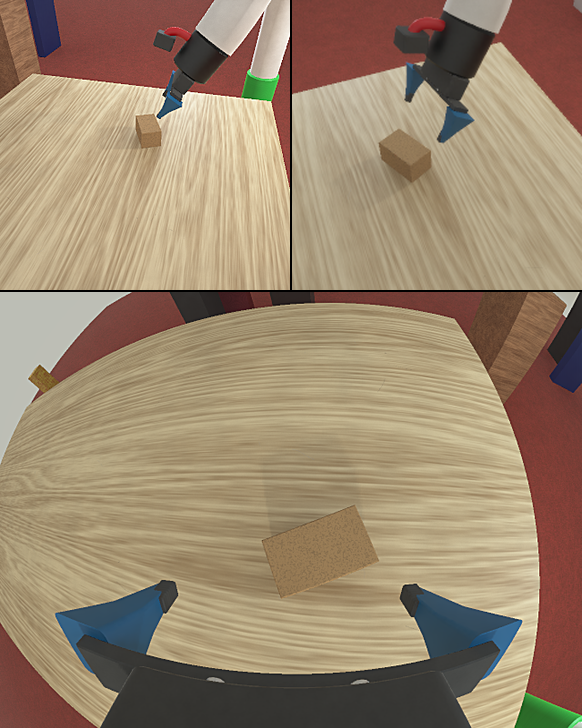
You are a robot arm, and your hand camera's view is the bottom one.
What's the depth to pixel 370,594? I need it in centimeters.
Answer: Roughly 17.8 centimeters.
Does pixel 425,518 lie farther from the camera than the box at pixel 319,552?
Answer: Yes
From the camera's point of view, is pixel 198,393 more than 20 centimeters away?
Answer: Yes
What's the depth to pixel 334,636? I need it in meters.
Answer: Depth: 0.172 meters.
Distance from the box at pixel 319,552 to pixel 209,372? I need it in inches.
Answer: I get 11.1 inches.
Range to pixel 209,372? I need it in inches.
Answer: 11.1 inches.
